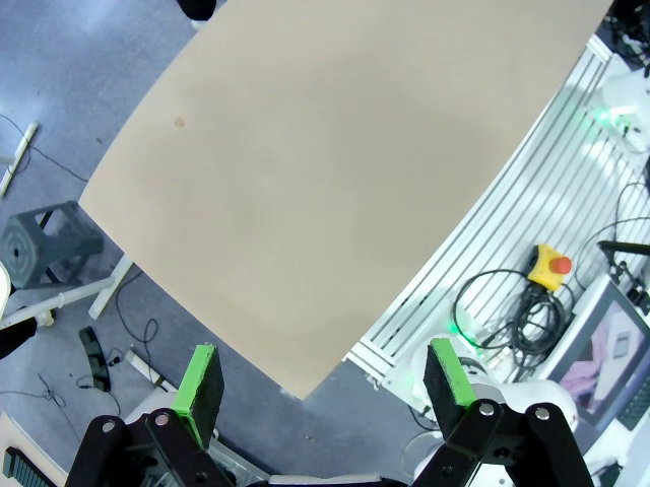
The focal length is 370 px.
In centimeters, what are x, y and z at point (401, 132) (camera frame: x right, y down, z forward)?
(13.1, -19.9, 59.3)

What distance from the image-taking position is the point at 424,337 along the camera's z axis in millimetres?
771

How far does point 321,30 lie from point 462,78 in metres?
0.27

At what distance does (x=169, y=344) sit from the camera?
159.6 centimetres

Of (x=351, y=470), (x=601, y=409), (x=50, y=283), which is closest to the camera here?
(x=601, y=409)

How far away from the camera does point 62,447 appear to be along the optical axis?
1.72 m

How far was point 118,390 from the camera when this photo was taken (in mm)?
1638

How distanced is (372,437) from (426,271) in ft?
3.98

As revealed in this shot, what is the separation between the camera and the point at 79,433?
1.69 metres

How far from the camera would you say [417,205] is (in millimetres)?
604

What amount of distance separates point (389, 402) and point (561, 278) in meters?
1.15

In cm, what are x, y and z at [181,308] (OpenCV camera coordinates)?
(-64.8, 26.7, 157.8)

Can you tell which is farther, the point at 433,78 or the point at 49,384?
the point at 49,384

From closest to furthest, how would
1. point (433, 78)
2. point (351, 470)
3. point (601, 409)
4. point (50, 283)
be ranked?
1. point (433, 78)
2. point (601, 409)
3. point (50, 283)
4. point (351, 470)

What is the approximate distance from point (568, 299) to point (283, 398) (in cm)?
128.5

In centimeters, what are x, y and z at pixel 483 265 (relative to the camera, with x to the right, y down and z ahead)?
(34.6, 3.3, 74.7)

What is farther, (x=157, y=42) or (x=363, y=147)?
(x=157, y=42)

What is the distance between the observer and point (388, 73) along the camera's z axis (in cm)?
58.3

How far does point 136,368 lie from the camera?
1.62 m

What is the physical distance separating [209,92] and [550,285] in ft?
2.56

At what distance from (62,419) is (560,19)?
285.3 cm

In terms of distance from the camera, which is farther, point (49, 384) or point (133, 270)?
point (49, 384)

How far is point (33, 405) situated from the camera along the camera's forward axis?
5.583 feet
